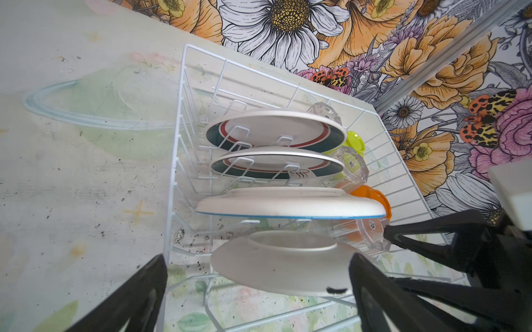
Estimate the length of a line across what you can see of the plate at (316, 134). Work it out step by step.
True span ≈ 17.2 cm
Edges: (206, 129), (346, 131)
Apparent span = sqrt((346 - 206)^2 + (131 - 129)^2) = 140 px
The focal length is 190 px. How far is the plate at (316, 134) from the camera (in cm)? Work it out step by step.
Distance = focal length * true span / apparent span = 190 * 17.2 / 140 = 23.3 cm
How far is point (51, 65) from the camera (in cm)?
28.3
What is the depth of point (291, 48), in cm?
56.5
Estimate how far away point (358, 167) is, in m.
0.32
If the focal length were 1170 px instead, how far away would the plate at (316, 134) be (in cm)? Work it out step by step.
Distance = focal length * true span / apparent span = 1170 * 17.2 / 140 = 143.7 cm
